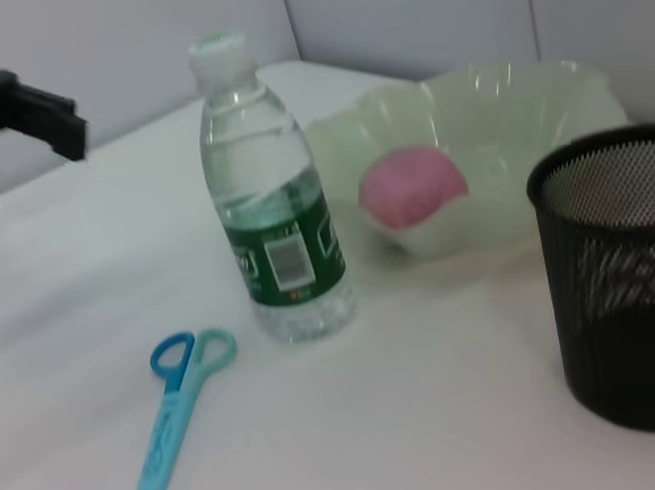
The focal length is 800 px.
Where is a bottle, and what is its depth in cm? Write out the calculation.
Pixel: (273, 223)
Endpoints: (212, 36), (318, 337)
Size in pixels = √((318 - 212)² + (337 - 36)²) = 319 px
Physical size ≈ 17.6 cm
Depth = focal length × physical size / size in pixels = 800 × 17.6 / 319 = 44.1 cm
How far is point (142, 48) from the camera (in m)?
0.88
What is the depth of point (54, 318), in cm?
57.3
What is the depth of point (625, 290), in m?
0.30
